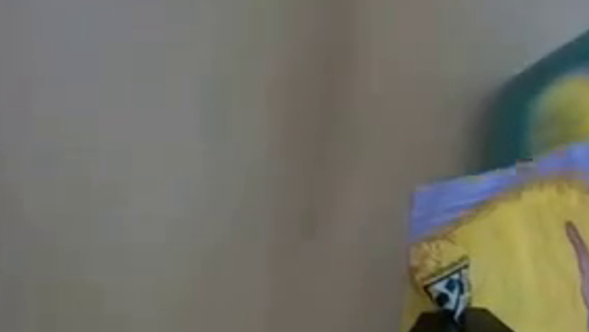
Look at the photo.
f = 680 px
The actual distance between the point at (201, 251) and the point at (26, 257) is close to 4.5 centimeters.
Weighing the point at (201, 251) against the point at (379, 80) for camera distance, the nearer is the point at (201, 251).
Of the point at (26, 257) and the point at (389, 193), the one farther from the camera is the point at (389, 193).
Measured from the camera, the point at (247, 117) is 21.1 centimeters away.
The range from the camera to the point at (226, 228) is 20.3 centimeters.
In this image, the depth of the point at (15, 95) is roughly 18.6 centimeters.
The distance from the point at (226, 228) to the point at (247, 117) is 3.4 centimeters.
